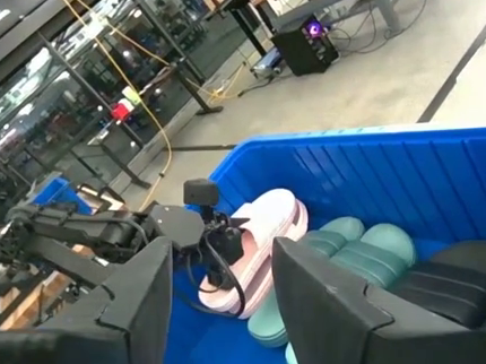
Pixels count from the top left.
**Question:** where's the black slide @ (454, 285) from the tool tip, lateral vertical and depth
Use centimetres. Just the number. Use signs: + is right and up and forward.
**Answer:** (27.0, -18.2, 23.7)

